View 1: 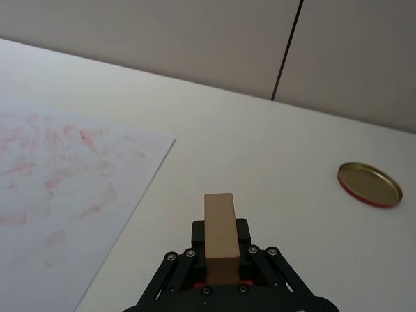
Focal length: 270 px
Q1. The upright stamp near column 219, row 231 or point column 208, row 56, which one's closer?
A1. the upright stamp near column 219, row 231

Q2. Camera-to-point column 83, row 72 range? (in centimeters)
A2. around 40.6 centimeters

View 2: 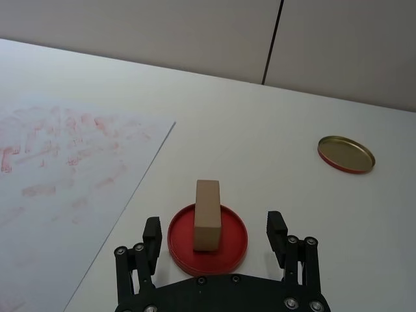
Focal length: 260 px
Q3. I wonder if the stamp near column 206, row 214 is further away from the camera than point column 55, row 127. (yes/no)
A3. no

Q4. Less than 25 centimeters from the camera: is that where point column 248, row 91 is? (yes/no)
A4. no

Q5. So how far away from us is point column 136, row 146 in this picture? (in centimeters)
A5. around 29.1 centimeters

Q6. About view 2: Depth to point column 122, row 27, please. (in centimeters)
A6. around 46.1 centimeters

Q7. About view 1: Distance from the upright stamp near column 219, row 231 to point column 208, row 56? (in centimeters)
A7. around 35.8 centimeters

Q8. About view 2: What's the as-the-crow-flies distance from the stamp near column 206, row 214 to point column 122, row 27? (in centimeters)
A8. around 42.2 centimeters

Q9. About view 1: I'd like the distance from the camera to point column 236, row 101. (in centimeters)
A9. around 41.1 centimeters

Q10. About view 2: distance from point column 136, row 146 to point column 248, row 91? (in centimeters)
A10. around 22.1 centimeters

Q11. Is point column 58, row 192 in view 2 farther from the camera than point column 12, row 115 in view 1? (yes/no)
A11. no

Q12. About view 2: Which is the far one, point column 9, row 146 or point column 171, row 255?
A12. point column 9, row 146

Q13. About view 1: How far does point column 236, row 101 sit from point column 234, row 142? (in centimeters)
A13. around 10.9 centimeters

